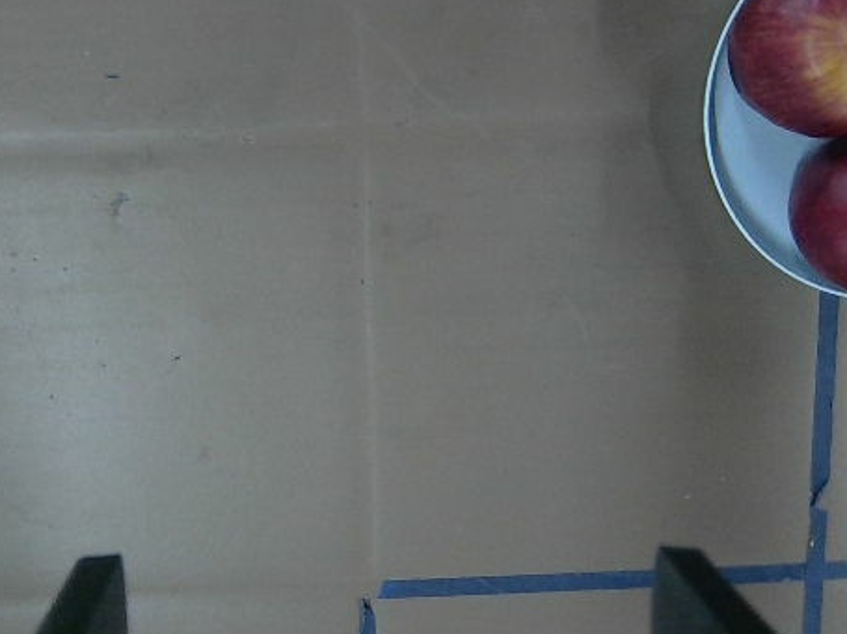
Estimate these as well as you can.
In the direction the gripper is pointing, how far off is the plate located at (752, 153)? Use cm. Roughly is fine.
Still 26 cm.
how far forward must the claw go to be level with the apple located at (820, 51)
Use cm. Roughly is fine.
Around 20 cm to go.
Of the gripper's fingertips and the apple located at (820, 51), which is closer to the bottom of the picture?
The gripper's fingertips are nearer the bottom of the picture than the apple located at (820, 51).
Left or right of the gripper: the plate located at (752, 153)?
For the plate located at (752, 153), it's right.
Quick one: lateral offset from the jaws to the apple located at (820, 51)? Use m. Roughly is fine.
Maybe 0.19 m to the right.
